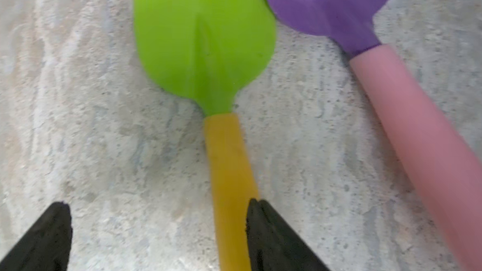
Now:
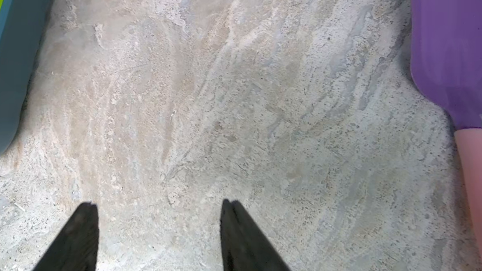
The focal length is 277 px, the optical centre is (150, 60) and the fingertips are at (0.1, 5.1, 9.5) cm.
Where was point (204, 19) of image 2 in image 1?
[6, 41]
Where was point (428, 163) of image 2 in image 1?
[329, 117]
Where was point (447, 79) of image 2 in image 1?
out of view
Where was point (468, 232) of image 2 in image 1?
[395, 186]
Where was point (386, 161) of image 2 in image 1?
[281, 137]
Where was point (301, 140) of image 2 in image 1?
[175, 158]
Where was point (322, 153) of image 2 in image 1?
[205, 163]
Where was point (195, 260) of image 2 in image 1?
out of view
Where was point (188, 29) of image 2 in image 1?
out of view
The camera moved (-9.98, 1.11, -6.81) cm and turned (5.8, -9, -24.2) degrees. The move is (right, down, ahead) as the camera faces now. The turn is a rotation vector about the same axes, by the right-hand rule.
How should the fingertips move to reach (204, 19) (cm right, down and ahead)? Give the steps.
Same point in image 1: (6, 41)
Lens distortion: small
Without the rotation = (6, 41) rotated by (-5.8, 9, 24.2) degrees = (71, 24)
Disparity in x = 71 - 204 = -133 px
Pixels from centre = 71 - 150 = -79 px
Depth = (focal length * move right - pixels from centre * move ahead) / disparity = (277 * (-9.98) - (-79) * (-6.81)) / (-133) = (-2764.46 - 537.99) / (-133) = -3302.45 / (-133) = 24.8 cm
Right of the camera ≈ 4.8 cm
Down from the camera ≈ -3.4 cm
Offset = (right, down, depth) - fingertips = (4.8, -3.4, 24.8) - (0.1, 5.1, 9.5) = (4.7, -8.5, 15.3) cm
Is that point where the fingertips would close? no
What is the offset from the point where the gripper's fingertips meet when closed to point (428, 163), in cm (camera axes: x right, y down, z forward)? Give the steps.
Same point in image 1: (329, 117)
Lens distortion: small
Without the rotation = (329, 117) rotated by (-5.8, 9, 24.2) degrees = (352, 246)
Disparity in y = 246 - 163 = 83 px
Pixels from centre = 246 - 60 = 186 px
Depth = (focal length * move down - pixels from centre * move ahead) / disparity = (277 * 1.11 - 186 * (-6.81)) / 83 = (307.47 - (-1266.66)) / 83 = 1574.13 / 83 = 19.0 cm
Right of the camera ≈ 19.1 cm
Down from the camera ≈ 6.7 cm
Offset = (right, down, depth) - fingertips = (19.1, 6.7, 19.0) - (0.1, 5.1, 9.5) = (19.0, 1.6, 9.5) cm
Is that point where the fingertips would close? no
